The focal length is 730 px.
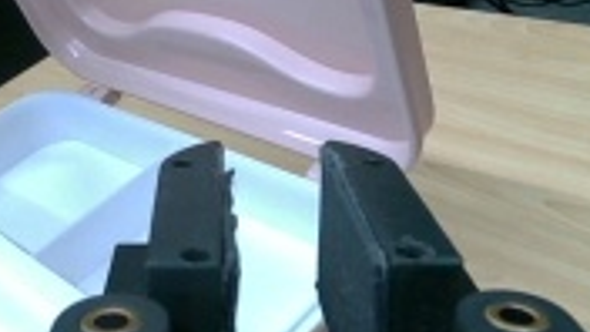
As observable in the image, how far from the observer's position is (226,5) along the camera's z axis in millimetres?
267

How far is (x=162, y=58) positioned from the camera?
31.1 centimetres

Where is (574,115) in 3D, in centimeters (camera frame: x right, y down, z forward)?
(16.9, -3.1, 46.6)

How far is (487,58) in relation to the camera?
0.54 meters

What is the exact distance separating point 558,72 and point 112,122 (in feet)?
1.04

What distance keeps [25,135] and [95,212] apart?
0.10 metres

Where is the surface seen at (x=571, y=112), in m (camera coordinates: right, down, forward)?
(0.169, -0.033, 0.470)

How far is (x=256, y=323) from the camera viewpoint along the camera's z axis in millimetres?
238

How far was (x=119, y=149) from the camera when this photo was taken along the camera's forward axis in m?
0.33

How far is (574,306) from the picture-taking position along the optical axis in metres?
0.35

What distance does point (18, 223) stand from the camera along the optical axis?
0.31 metres

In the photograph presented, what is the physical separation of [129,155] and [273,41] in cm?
9.9

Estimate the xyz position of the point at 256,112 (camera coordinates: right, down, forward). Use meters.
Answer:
(-0.016, -0.021, 0.283)

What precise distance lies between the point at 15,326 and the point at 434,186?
26.1 centimetres

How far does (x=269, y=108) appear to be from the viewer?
0.28m

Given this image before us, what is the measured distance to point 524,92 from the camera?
1.627 ft

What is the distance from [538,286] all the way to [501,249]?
0.03m

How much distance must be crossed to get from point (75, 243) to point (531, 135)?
0.980 feet
